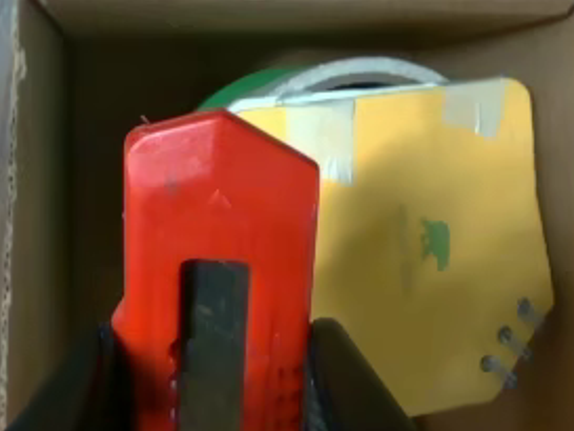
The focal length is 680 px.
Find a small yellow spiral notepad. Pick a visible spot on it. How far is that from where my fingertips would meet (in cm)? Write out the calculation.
Where the fingertips would meet: pixel (223, 376), depth ≈ 9.5 cm
Small yellow spiral notepad: pixel (434, 289), depth ≈ 16.0 cm
Ahead = object depth − fingertip depth = 16.0 − 9.5 = 6.5 cm
Right of the fingertips ≈ 4.9 cm
Down from the fingertips ≈ 0.4 cm
Total distance = √(ahead² + right² + down²) = √(6.5² + 4.9² + 0.4²) = 8.1 cm
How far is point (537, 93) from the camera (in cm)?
17.4
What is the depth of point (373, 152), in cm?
15.6
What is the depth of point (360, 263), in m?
0.156
